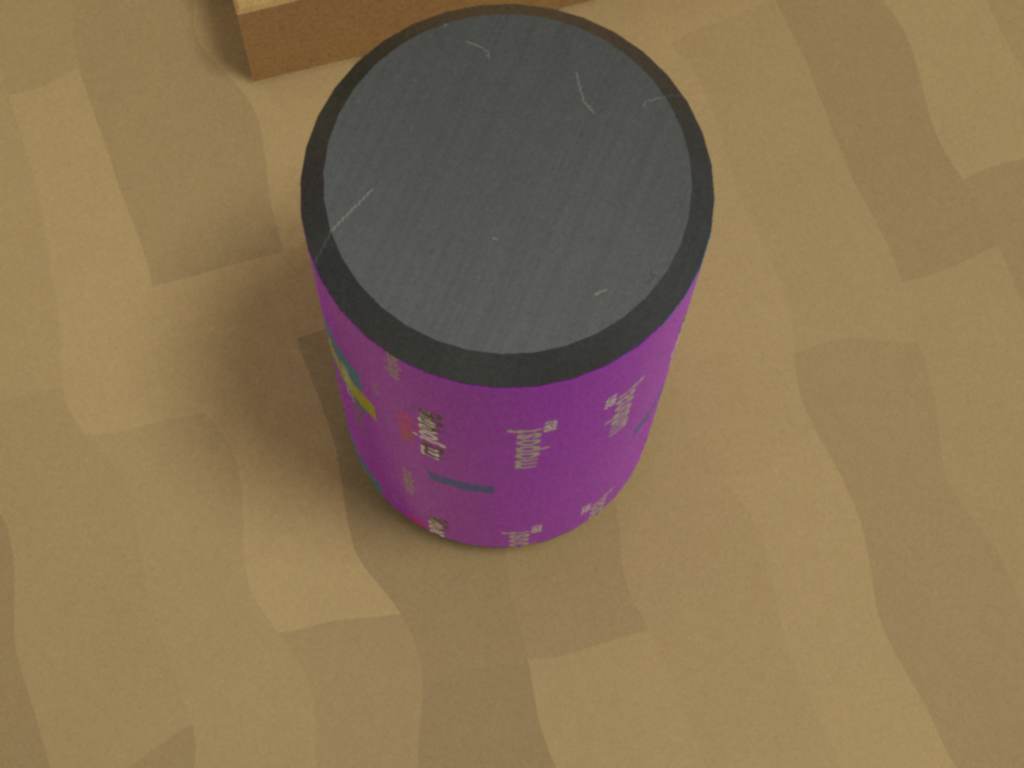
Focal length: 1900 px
1. Give me the depth of the can at (504, 263). Answer in inches.
11.6 inches
2. For the surface at (643, 250) and the surface at (612, 437), which is farther from the camera?
the surface at (612, 437)
3. which one closer to camera, the surface at (79, 730) or the surface at (354, 387)?
the surface at (354, 387)
4. How far do you reckon the can at (504, 263) is from the surface at (416, 45)? Answer in inches.
1.6 inches
